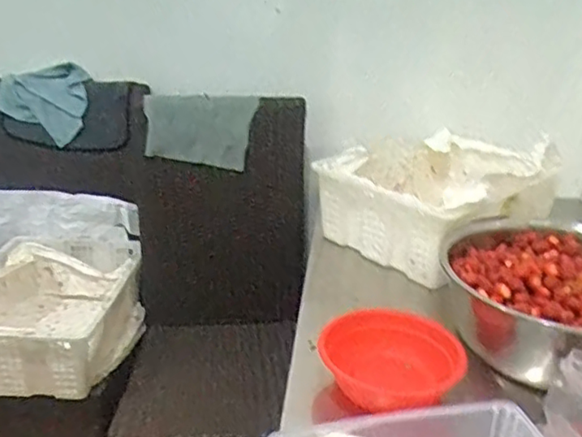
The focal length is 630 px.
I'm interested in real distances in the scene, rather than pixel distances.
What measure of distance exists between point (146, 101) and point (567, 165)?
1113 mm

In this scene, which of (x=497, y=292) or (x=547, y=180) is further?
(x=547, y=180)

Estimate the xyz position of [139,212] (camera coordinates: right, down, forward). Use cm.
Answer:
(-40.1, -1.6, 165.3)

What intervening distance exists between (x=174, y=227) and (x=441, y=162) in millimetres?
741

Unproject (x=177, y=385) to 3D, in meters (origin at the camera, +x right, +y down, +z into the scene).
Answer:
(-0.249, 0.366, 1.372)

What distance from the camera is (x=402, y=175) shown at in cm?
151.4

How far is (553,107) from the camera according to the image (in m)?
1.64

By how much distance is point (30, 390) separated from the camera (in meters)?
1.28

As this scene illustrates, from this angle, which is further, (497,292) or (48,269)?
(48,269)

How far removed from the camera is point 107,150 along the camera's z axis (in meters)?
1.71

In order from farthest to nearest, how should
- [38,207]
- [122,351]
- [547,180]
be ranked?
[38,207] > [122,351] > [547,180]

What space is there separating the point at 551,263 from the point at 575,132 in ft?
2.69

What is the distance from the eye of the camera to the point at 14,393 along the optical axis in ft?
4.20

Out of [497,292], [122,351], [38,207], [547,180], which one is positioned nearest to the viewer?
[497,292]

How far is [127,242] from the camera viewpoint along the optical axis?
166.3 centimetres

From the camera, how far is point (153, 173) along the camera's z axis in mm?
1658

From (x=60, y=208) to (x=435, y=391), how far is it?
3.651ft

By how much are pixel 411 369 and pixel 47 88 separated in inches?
53.12

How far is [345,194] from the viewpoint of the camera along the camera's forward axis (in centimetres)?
136.4

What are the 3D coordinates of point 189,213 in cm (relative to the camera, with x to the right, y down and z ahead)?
(-27.5, -1.4, 169.4)

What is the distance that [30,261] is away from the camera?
1.55 meters

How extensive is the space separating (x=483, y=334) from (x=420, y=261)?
0.929 feet
